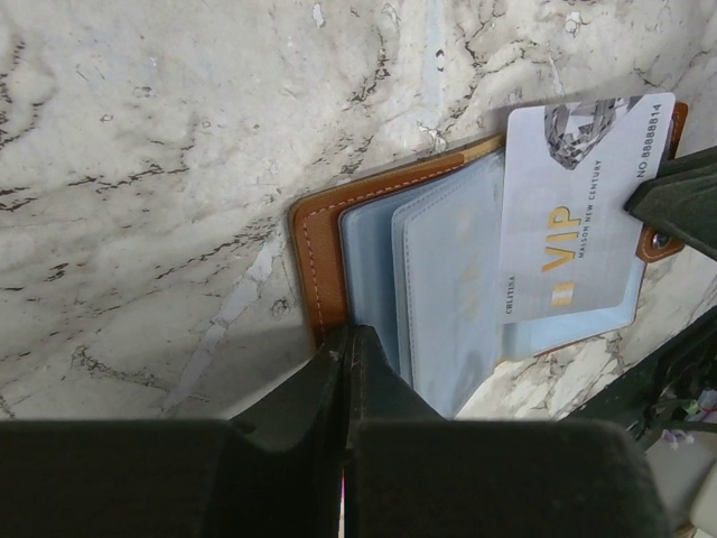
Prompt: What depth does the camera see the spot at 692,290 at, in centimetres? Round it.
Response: Approximately 34 centimetres.

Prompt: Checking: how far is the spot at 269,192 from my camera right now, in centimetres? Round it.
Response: The spot at 269,192 sits about 12 centimetres away.

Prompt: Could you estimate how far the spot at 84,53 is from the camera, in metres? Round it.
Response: Looks like 0.09 metres.

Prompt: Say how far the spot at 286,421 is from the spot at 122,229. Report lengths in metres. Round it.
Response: roughly 0.06 metres

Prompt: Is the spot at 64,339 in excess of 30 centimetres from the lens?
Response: no

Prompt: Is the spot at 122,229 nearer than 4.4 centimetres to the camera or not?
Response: no

